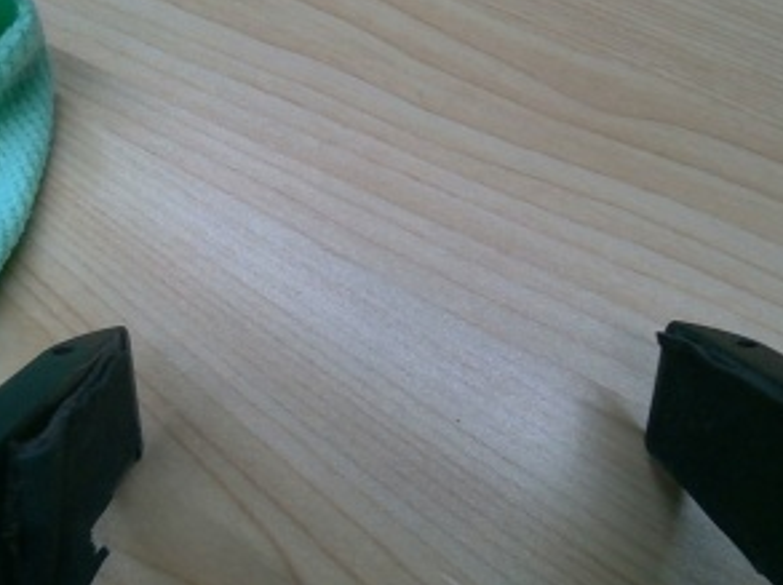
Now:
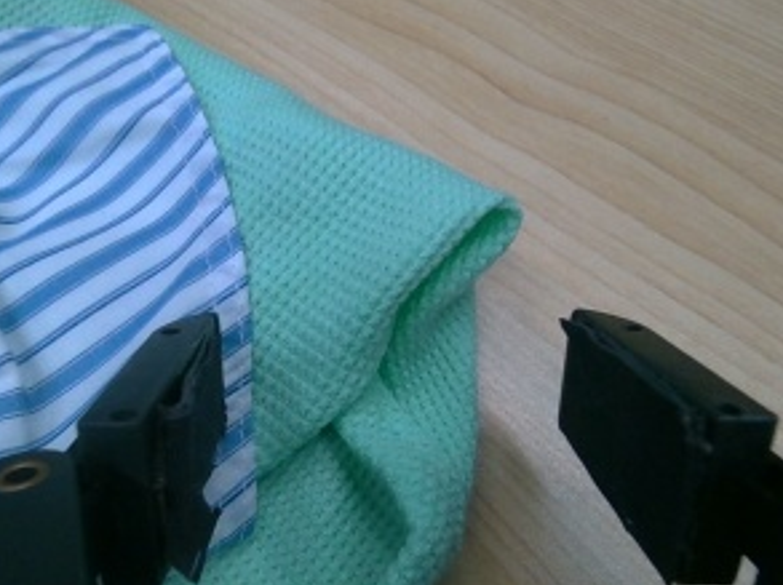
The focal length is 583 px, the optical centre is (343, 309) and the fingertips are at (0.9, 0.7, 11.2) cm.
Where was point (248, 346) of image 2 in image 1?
out of view
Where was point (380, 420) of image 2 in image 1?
out of view
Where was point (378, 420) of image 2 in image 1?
out of view
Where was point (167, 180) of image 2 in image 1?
out of view
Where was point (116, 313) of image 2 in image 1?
out of view
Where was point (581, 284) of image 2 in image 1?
[171, 90]
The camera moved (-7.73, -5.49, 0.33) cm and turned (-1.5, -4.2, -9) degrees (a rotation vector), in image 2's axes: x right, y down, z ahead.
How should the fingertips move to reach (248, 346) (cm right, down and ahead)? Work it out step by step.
Match in image 1: out of view, so can't triangulate
Depth ≈ 10.1 cm
Right of the camera = (x - centre x) · depth / focal length = (248 - 343) · 10.1 / 583 = -1.6 cm
Down from the camera = (y - centre y) · depth / focal length = (346 - 309) · 10.1 / 583 = 0.6 cm
Offset = (right, down, depth) - fingertips = (-1.6, 0.6, 10.1) - (0.9, 0.7, 11.2) = (-2.5, -0.1, -1.1) cm
Is that point where the fingertips would close? maybe
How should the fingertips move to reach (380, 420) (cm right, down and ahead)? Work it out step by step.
Match in image 1: out of view, so can't triangulate
Depth ≈ 11.1 cm
Right of the camera = (x - centre x) · depth / focal length = (380 - 343) · 11.1 / 583 = 0.7 cm
Down from the camera = (y - centre y) · depth / focal length = (420 - 309) · 11.1 / 583 = 2.1 cm
Offset = (right, down, depth) - fingertips = (0.7, 2.1, 11.1) - (0.9, 0.7, 11.2) = (-0.2, 1.4, -0.1) cm
Is that point where the fingertips would close? maybe
